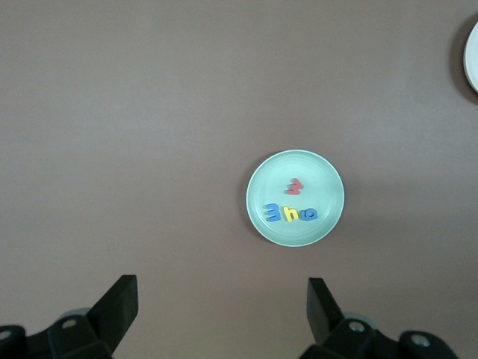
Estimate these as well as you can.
Can you estimate how wide the round pale mint-green plate at column 321, row 194 actually is?
A: 19.7 centimeters
B: 30.9 centimeters
-> A
